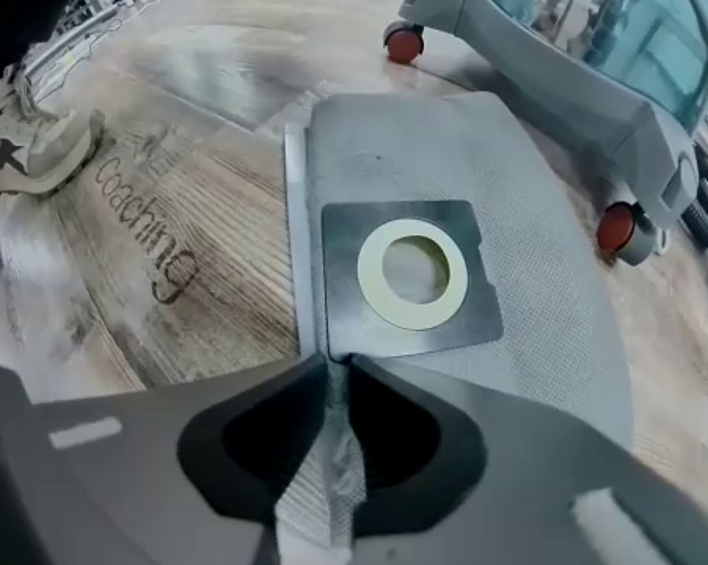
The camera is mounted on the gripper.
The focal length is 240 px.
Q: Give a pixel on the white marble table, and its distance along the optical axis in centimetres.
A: No white marble table in view.
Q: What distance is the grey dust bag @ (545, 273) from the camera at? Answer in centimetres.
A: About 13.6 cm.
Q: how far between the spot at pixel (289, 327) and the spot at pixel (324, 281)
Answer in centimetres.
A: About 3.5 cm.
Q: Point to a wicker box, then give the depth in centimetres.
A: Not in this picture.
